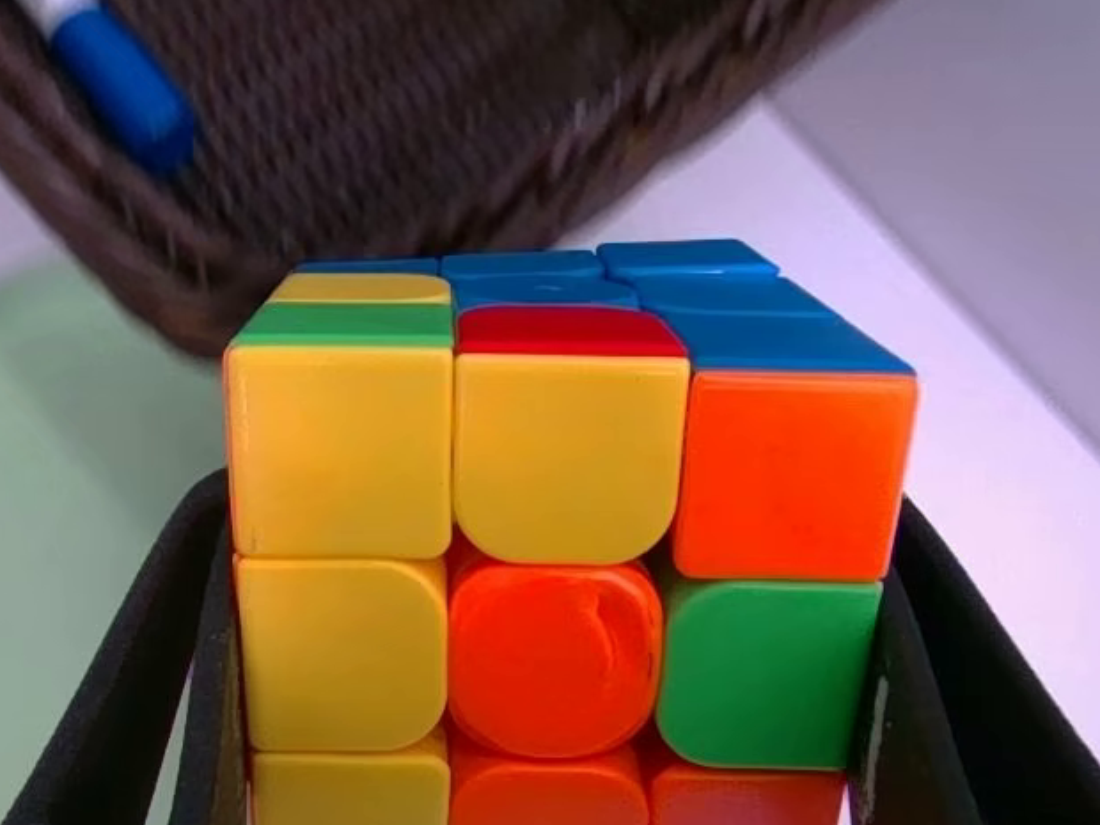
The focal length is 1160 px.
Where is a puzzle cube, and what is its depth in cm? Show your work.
Position in the image: (566, 368)
Edge pixels: (452, 431), (679, 438)
Span in pixels = sqrt((679 - 452)^2 + (438 - 431)^2) = 227 px
Real span: about 2.0 cm
Depth = focal length * real span / span in pixels = 1160 * 2.0 / 227 = 10.2 cm
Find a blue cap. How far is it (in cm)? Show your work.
Position in the image: (125, 84)
Edge pixels: (73, 14), (181, 164)
Span in pixels = sqrt((181 - 73)^2 + (164 - 14)^2) = 185 px
Real span: about 4.0 cm
Depth = focal length * real span / span in pixels = 1160 * 4.0 / 185 = 25.1 cm
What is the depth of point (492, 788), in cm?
11.3
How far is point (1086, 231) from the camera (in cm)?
26.9
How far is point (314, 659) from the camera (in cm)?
10.9
